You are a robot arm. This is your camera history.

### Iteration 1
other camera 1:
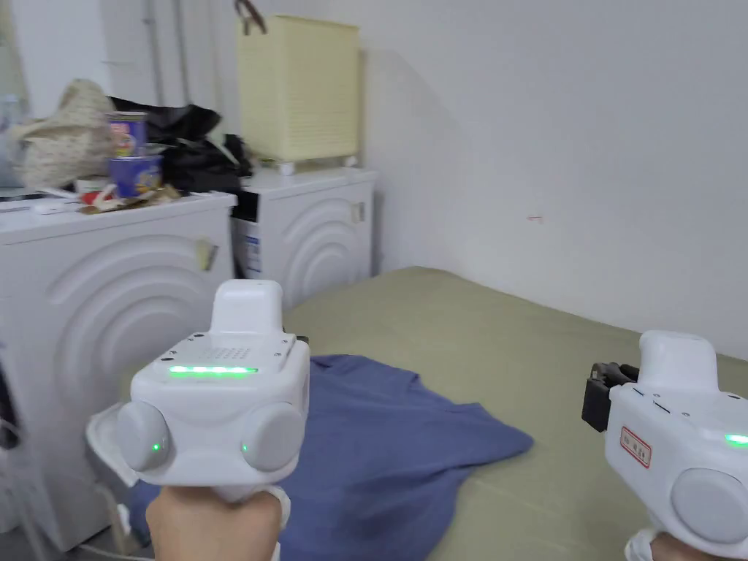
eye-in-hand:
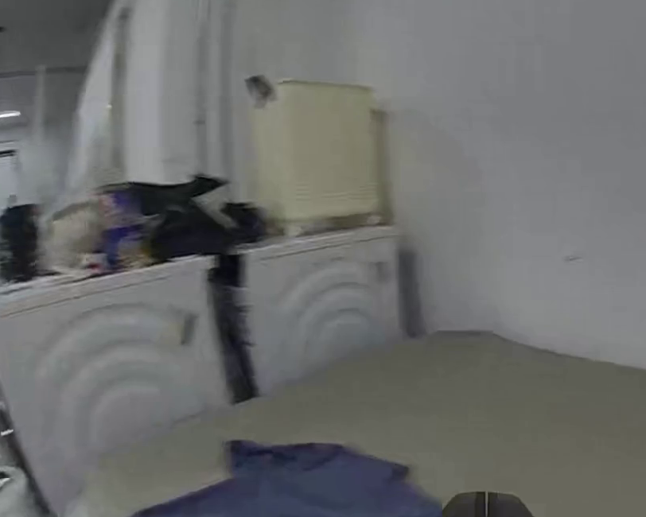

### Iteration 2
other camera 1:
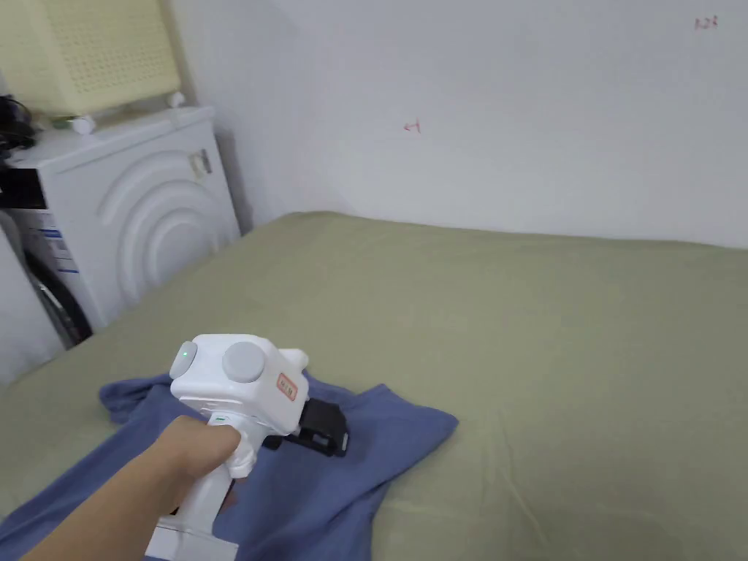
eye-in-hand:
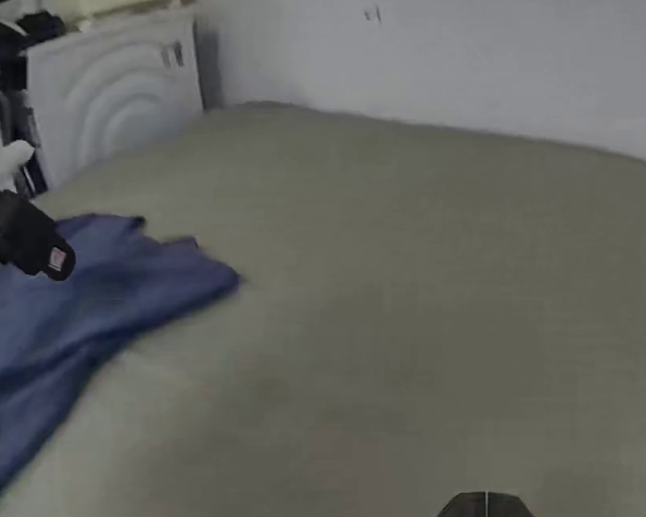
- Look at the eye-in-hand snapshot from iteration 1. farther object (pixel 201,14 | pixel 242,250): Pixel 201,14.
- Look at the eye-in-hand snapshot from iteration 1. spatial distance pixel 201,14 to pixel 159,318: 1503 mm.
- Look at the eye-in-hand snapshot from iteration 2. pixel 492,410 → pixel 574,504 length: 97 mm.
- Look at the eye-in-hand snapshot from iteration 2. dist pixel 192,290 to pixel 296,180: 324 mm.
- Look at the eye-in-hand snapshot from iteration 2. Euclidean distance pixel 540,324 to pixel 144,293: 424 mm.
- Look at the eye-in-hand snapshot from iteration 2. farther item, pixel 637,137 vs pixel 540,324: Pixel 637,137.
